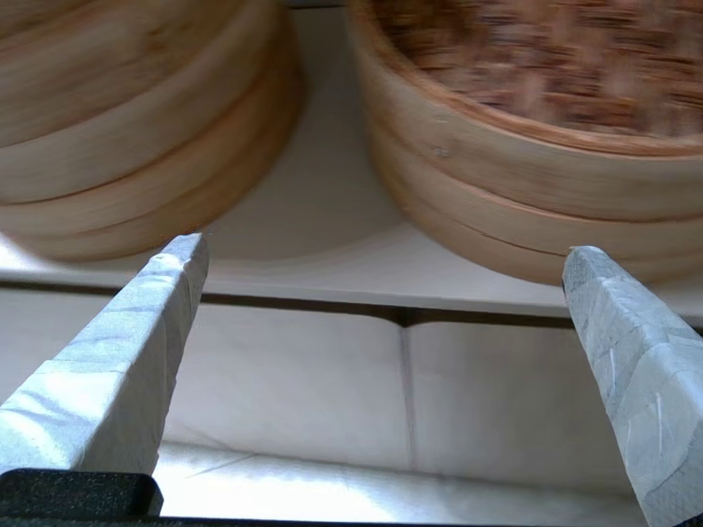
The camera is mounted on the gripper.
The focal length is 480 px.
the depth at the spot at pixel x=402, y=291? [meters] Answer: 0.287 m.
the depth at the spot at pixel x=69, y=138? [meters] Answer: 0.236 m.
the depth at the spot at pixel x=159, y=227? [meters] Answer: 0.310 m.
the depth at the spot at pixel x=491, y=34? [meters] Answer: 0.247 m.
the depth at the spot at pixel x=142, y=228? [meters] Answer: 0.304 m.
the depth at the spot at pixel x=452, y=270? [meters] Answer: 0.291 m.
